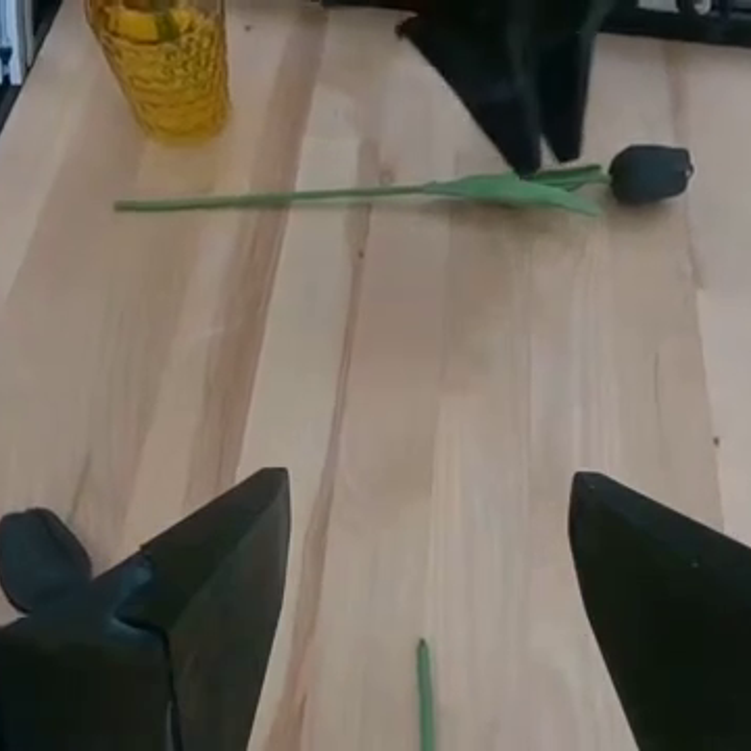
Prompt: Which side of the green leaf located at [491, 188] is the midpoint between the green leaf and the yellow vase, left or right?
Response: left

Prompt: Going sideways from the left border of the picture to the green leaf, would the path cross the yellow vase's horizontal position?
Response: yes

